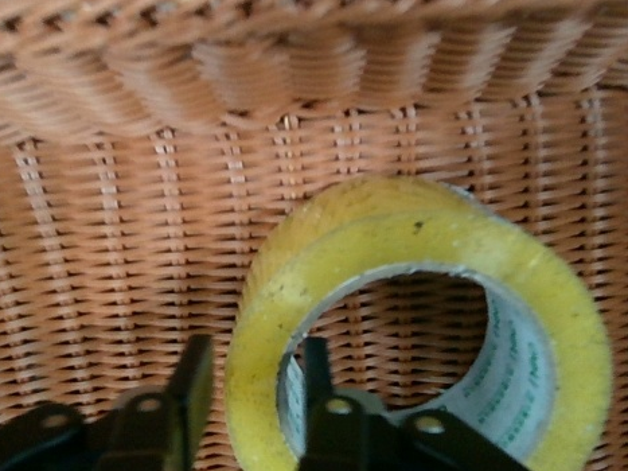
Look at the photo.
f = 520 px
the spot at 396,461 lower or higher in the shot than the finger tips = lower
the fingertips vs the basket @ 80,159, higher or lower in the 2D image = lower
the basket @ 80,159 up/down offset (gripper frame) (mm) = up: 70
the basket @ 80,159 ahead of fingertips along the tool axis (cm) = 3
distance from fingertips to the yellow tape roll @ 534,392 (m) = 0.09
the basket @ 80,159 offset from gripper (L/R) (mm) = left: 66
